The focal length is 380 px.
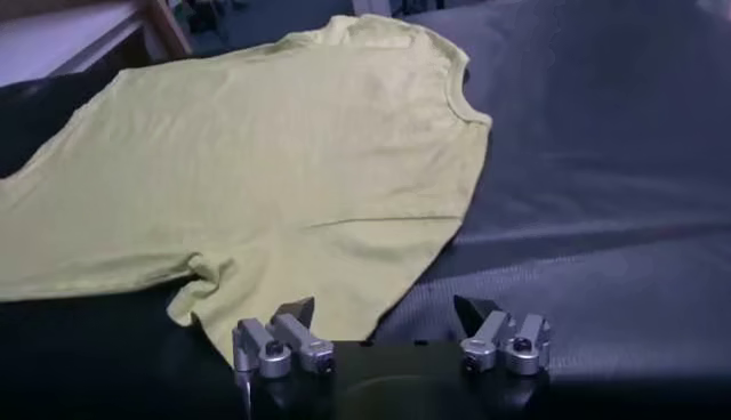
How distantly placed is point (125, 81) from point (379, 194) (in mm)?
524

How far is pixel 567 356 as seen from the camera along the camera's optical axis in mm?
216

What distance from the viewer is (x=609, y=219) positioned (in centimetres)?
27.6

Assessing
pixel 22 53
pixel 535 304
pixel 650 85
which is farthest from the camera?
pixel 22 53

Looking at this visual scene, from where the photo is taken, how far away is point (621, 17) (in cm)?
49.1

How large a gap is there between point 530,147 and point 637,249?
0.13m

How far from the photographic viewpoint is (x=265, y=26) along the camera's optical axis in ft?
10.36

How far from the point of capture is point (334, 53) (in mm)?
546

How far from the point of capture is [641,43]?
17.28 inches

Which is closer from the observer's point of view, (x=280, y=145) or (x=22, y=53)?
(x=280, y=145)

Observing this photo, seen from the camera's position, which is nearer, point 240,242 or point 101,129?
point 240,242

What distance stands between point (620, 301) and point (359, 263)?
172mm

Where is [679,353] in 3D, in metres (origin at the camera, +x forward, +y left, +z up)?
(0.208, -0.174, -0.076)

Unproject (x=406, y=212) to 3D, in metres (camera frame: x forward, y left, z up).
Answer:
(0.308, -0.031, 0.004)

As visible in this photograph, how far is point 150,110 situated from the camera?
513mm

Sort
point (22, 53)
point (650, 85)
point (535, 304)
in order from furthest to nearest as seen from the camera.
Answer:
point (22, 53)
point (650, 85)
point (535, 304)

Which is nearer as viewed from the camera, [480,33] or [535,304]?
[535,304]

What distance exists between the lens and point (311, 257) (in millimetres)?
292

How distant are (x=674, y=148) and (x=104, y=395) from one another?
1.548ft

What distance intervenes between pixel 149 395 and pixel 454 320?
0.20 meters

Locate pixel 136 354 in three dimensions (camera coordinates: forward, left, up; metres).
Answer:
(0.261, 0.162, -0.096)

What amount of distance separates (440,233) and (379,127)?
0.16 meters

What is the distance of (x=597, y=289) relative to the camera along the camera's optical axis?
24.0 cm
